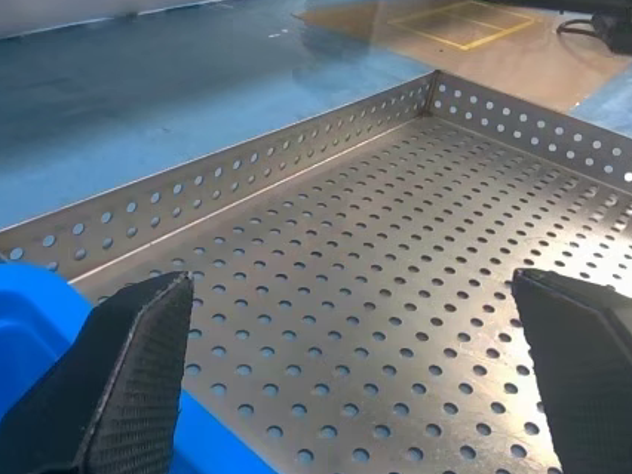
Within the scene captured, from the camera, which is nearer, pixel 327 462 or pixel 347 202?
pixel 327 462

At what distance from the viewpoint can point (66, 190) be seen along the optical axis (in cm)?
34.3

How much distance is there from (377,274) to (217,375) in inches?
4.41

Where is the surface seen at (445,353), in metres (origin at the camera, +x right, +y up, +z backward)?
(0.060, -0.055, -0.275)

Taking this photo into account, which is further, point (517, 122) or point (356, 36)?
point (356, 36)

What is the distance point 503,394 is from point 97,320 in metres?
0.21

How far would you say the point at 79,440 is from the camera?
6.1cm

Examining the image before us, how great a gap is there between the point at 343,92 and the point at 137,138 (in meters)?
0.21

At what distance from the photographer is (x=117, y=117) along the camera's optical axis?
436 millimetres

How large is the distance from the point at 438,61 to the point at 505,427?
520 millimetres

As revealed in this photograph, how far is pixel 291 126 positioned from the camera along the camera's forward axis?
381mm

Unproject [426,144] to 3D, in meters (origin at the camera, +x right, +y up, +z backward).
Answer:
(0.088, 0.074, -0.474)

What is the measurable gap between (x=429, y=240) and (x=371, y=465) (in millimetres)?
168

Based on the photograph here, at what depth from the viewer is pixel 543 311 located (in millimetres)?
96

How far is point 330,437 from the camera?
221 mm

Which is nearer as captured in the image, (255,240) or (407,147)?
(255,240)

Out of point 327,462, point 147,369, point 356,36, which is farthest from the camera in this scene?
point 356,36

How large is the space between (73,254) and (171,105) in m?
0.22

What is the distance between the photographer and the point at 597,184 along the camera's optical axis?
45.6 cm

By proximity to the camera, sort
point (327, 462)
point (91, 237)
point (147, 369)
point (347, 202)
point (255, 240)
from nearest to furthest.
point (147, 369)
point (327, 462)
point (91, 237)
point (255, 240)
point (347, 202)

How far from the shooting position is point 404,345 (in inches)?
10.69

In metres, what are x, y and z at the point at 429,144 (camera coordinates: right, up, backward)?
(0.092, 0.075, -0.478)

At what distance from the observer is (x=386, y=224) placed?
361 mm
